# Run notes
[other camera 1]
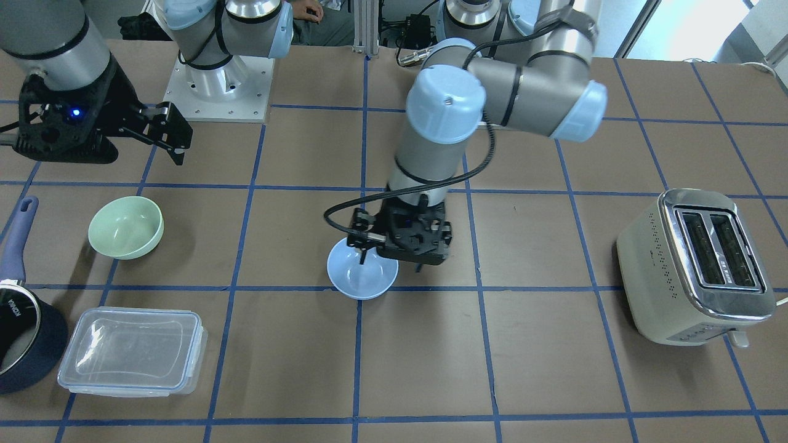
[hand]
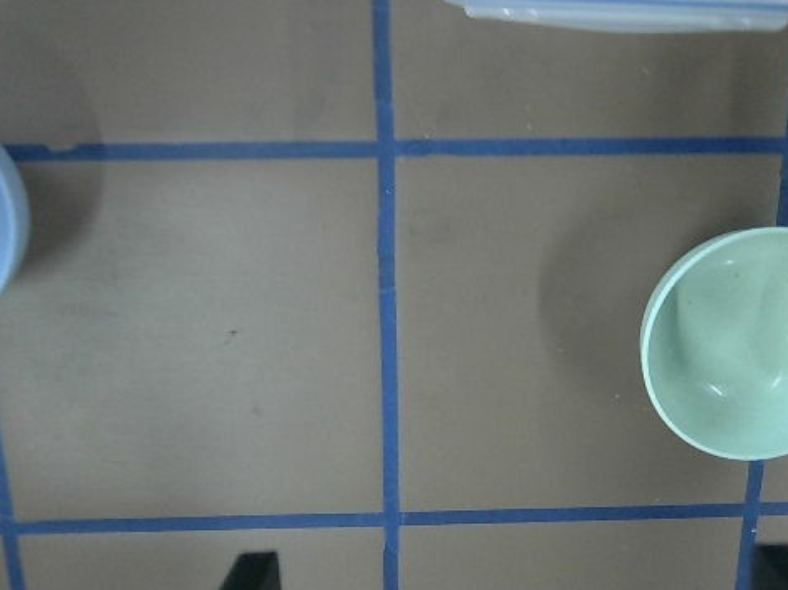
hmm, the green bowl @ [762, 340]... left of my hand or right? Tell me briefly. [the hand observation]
Right, judging by the image.

